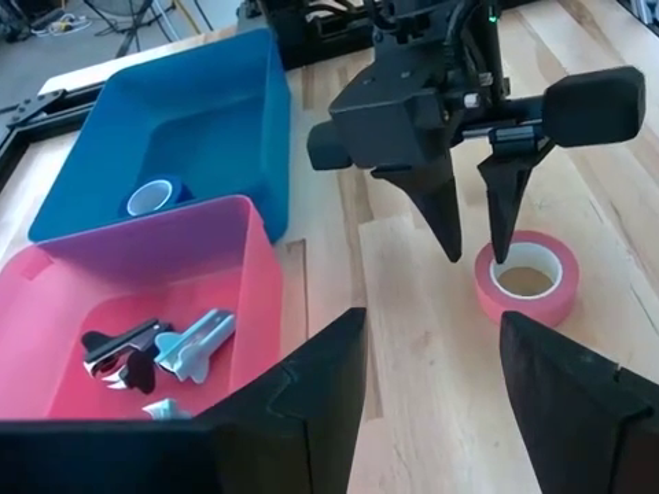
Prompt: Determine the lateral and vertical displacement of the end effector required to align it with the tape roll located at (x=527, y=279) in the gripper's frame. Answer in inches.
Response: To center the tape roll located at (x=527, y=279) on the tool axis, the gripper moves 3.0 inches right and 2.4 inches down.

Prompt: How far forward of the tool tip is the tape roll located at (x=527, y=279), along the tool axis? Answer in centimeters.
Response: Still 17.0 centimeters.

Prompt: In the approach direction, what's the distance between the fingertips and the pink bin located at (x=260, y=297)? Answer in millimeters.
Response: Still 158 millimeters.

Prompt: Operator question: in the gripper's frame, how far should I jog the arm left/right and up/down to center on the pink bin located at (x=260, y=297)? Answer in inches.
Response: The sideways and vertical offset from the gripper's axis to the pink bin located at (x=260, y=297) is 3.7 inches left and 2.7 inches down.

